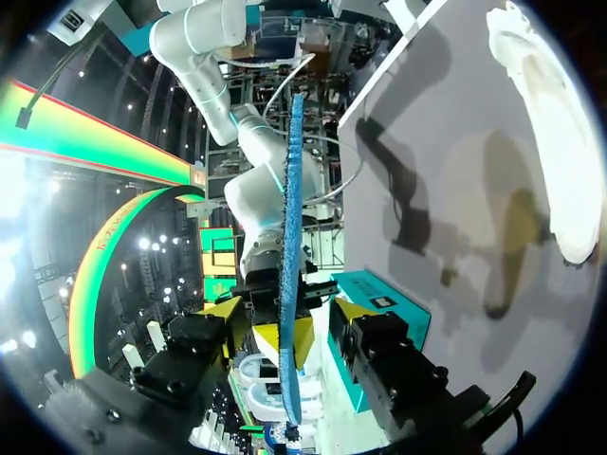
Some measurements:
Q1. Which is farther from the spot the photo was taken from, the point at x=196, y=346 or the point at x=330, y=67?
A1. The point at x=330, y=67

Q2. How far from the point at x=330, y=67 is the point at x=327, y=374? A rough figure will do.
A2. Around 6.6 m

Q3. Between the point at x=407, y=348 and the point at x=151, y=339, what's closest to the camera?
A3. The point at x=407, y=348

Q4. Can you tell how far the point at x=390, y=120 is from the camera? A rough figure will do.
A4. Around 0.4 m

